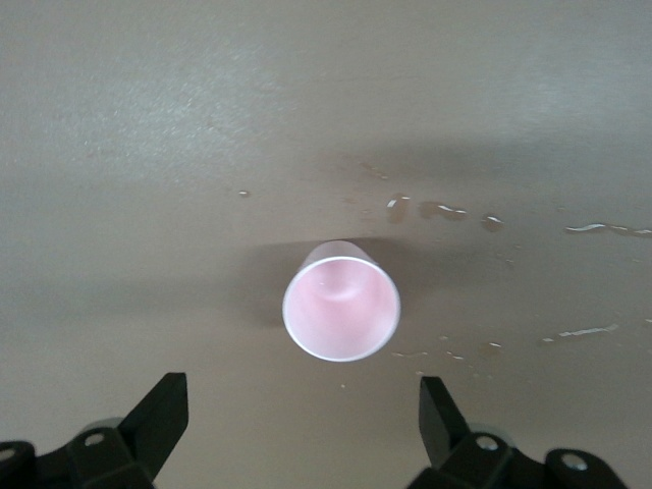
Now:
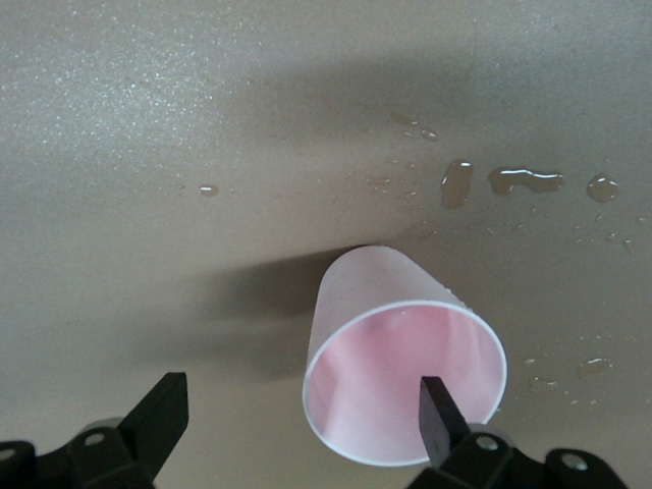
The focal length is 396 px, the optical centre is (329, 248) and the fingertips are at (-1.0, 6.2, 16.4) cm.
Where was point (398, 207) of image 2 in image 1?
[360, 218]
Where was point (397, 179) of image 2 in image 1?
[361, 201]
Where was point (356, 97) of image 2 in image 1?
[340, 149]
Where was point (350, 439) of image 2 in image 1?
[305, 338]
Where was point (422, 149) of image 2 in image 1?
[378, 184]
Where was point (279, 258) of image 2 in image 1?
[280, 242]
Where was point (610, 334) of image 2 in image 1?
[500, 325]
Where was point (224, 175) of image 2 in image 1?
[255, 186]
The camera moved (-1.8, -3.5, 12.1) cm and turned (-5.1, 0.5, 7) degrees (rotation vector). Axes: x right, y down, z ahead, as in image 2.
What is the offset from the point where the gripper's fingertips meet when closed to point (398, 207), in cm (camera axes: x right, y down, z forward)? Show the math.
Match in image 1: (360, 218)
Lens distortion: small
Without the rotation = (360, 218) rotated by (5.1, -0.5, -7) degrees = (351, 179)
Disparity in x = 351 - 398 = -47 px
Pixels from centre = 351 - 329 = 22 px
Depth = (focal length * move right - pixels from centre * move ahead) / disparity = (396 * (-1.8) - 22 * 12.1) / (-47) = (-712.8 - 266.2) / (-47) = -979 / (-47) = 20.8 cm
Right of the camera = (x - centre x) * depth / focal length = (398 - 329) * 20.8 / 396 = 3.6 cm
Down from the camera = (y - centre y) * depth / focal length = (207 - 248) * 20.8 / 396 = -2.2 cm
From the fingertips = (right, down, depth) - fingertips = (3.6, -2.2, 20.8) - (-1.0, 6.2, 16.4) = (4.6, -8.4, 4.4) cm
If I closed now, would that point be between the fingertips? no
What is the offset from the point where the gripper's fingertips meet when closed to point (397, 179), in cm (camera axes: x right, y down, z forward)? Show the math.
Match in image 1: (361, 201)
Lens distortion: small
Without the rotation = (361, 201) rotated by (5.1, -0.5, -7) degrees = (350, 161)
Disparity in x = 350 - 397 = -47 px
Pixels from centre = 350 - 329 = 21 px
Depth = (focal length * move right - pixels from centre * move ahead) / disparity = (396 * (-1.8) - 21 * 12.1) / (-47) = (-712.8 - 254.1) / (-47) = -966.9 / (-47) = 20.6 cm
Right of the camera = (x - centre x) * depth / focal length = (397 - 329) * 20.6 / 396 = 3.5 cm
Down from the camera = (y - centre y) * depth / focal length = (179 - 248) * 20.6 / 396 = -3.6 cm
From the fingertips = (right, down, depth) - fingertips = (3.5, -3.6, 20.6) - (-1.0, 6.2, 16.4) = (4.5, -9.8, 4.2) cm
If I closed now, would that point be between the fingertips? no
